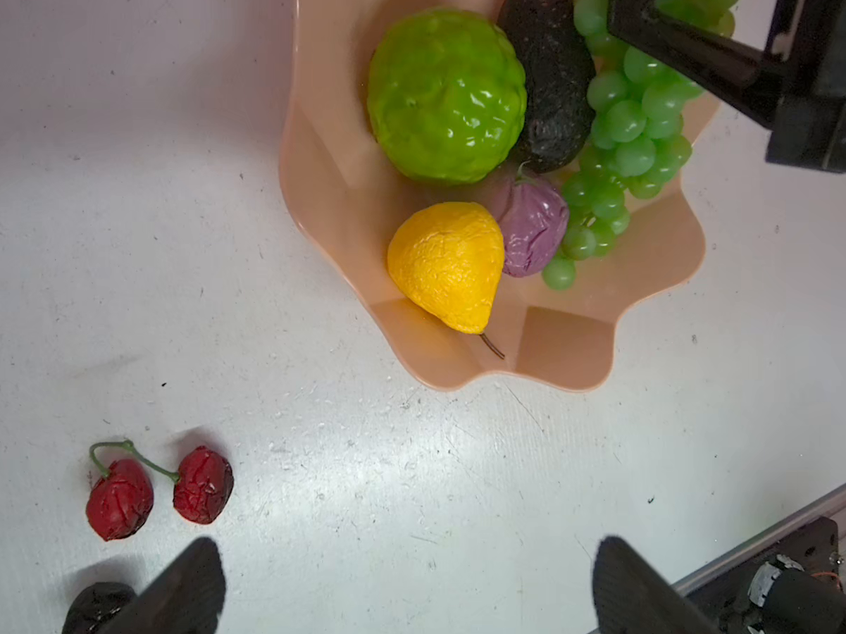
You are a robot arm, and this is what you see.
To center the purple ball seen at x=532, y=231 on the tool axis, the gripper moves 7cm to the right and 1cm up.
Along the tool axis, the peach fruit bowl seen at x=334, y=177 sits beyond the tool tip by 16cm.
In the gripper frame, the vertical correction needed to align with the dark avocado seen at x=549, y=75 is 8cm up.
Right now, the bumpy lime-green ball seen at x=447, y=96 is 17cm from the gripper tips.
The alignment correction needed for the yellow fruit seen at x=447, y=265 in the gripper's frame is 2cm to the right and 1cm up.
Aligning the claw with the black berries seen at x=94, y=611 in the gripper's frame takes 14cm to the left and 13cm down.
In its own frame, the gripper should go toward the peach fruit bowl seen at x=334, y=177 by 3cm to the left and 4cm up.
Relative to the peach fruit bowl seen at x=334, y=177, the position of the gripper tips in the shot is lower.
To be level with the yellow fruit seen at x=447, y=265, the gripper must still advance 13cm.
